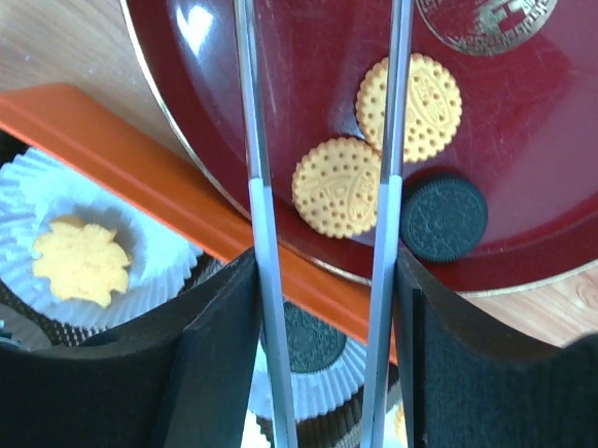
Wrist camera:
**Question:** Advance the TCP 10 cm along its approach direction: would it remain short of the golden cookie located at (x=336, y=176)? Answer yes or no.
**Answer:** no

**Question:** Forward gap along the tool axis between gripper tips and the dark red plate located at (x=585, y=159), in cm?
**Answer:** 8.3 cm

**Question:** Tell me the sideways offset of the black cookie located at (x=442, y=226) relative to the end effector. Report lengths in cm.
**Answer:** 5.3 cm right

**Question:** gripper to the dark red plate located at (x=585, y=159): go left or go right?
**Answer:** right

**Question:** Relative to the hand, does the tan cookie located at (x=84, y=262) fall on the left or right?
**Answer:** left

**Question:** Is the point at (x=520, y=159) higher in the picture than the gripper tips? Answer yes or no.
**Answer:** yes

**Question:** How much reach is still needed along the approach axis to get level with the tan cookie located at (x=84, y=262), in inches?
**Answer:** 1.1 in

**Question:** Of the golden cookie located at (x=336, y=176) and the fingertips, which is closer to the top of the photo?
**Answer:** the golden cookie located at (x=336, y=176)

